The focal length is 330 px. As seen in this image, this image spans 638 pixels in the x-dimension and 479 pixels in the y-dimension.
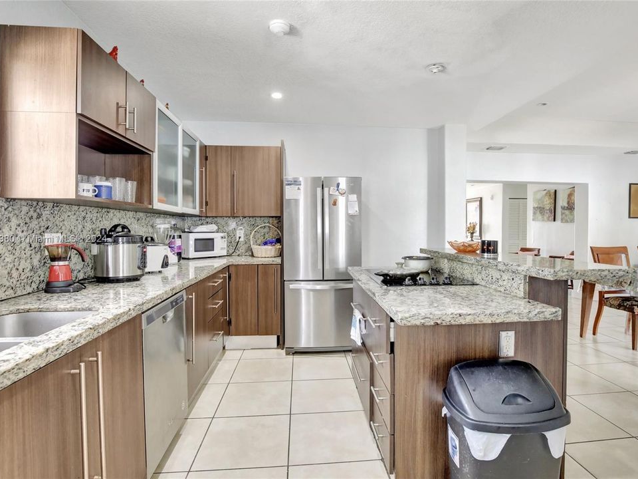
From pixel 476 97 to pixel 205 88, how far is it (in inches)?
99.1

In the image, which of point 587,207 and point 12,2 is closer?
point 12,2

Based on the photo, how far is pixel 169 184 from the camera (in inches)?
110

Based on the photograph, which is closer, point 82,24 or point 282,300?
point 82,24

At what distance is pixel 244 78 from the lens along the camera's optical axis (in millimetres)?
2824

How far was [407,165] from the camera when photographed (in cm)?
422

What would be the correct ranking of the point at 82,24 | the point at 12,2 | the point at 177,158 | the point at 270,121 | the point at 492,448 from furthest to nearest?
the point at 270,121, the point at 177,158, the point at 82,24, the point at 12,2, the point at 492,448

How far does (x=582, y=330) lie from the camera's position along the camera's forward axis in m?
3.63

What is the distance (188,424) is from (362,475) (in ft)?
3.72

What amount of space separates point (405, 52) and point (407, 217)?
86.1 inches

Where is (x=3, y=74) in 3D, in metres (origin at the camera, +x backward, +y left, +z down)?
(-1.50, 1.40, -0.74)

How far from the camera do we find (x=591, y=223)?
17.8 feet

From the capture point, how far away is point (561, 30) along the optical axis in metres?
2.07

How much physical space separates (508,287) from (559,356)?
364 millimetres

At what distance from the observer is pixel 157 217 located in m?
3.34

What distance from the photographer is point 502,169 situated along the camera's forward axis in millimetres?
5102

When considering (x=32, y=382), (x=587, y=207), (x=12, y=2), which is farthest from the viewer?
(x=587, y=207)

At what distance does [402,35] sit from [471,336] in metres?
1.90

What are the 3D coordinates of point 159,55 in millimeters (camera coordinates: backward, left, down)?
(-2443, 1156, -1336)

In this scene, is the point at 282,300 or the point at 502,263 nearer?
the point at 502,263

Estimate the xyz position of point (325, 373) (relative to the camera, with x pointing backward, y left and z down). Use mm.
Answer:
(-2839, -54, 1137)

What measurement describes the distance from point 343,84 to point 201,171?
1.75 m

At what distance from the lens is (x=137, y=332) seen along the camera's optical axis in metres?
1.47
